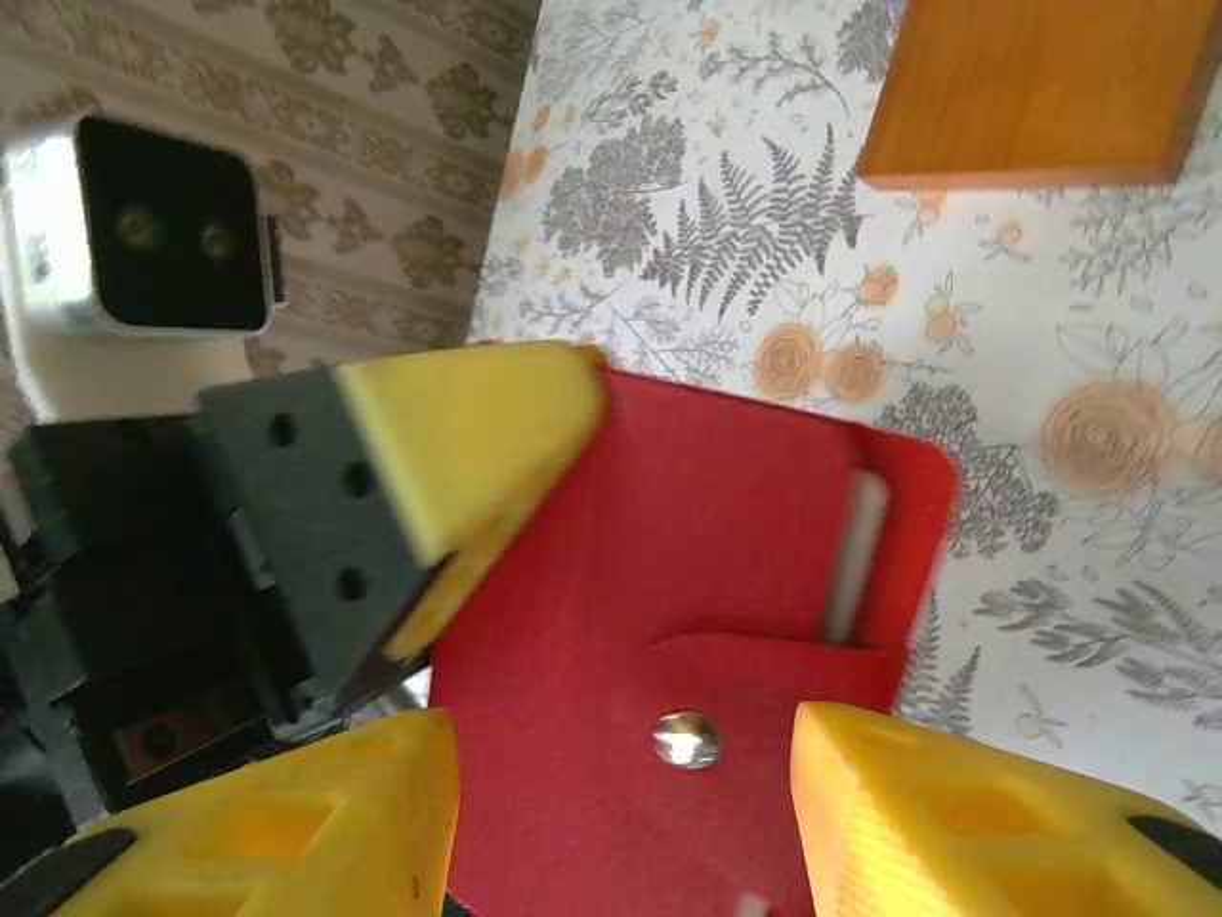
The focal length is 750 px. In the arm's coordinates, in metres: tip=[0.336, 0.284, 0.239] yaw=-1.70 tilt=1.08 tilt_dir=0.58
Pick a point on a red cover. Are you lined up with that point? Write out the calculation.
Red cover: pixel (663, 583)
Spot straight below the gripper: (1185, 695)
Offset right in the image ≈ -0.015 m
Offset up in the image ≈ 0.023 m
Image right, in the arm's axes = (cos(yaw), sin(yaw)) = (cos(-1.70), sin(-1.70)) = (-0.129, -0.992)
Image up, in the arm's axes = (-sin(yaw), cos(yaw)) = (0.992, -0.129)
Move = offset right × image right + offset up × image up = -0.015 × (-0.129, -0.992) + 0.023 × (0.992, -0.129) = (0.025, 0.012) m
New position = tip + move = (0.336, 0.284) + (0.025, 0.012) = (0.361, 0.296) m
Length of the move = √(0.025² + 0.012²) = 0.028 m
Lined up (within 0.02 m)? 0.028 ≥ 0.02, so no
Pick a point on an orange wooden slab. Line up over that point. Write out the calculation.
Orange wooden slab: pixel (1007, 94)
Spot straight below the gripper: (1185, 695)
Offset right in the image ≈ -0.005 m
Offset up in the image ≈ 0.218 m
Image right, in the arm's axes = (cos(yaw), sin(yaw)) = (cos(-1.70), sin(-1.70)) = (-0.129, -0.992)
Image up, in the arm's axes = (-sin(yaw), cos(yaw)) = (0.992, -0.129)
Move = offset right × image right + offset up × image up = -0.005 × (-0.129, -0.992) + 0.218 × (0.992, -0.129) = (0.217, -0.023) m
New position = tip + move = (0.336, 0.284) + (0.217, -0.023) = (0.553, 0.261) m
Length of the move = √(0.217² + (-0.023)²) = 0.218 m
Lined up before moving (within 0.02 m)? 0.218 ≥ 0.02, so no
